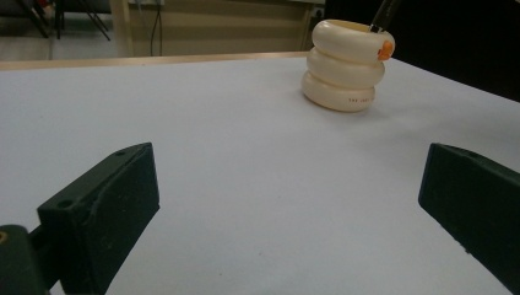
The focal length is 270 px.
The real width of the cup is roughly 98 millimetres.
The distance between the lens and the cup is 307 millimetres.
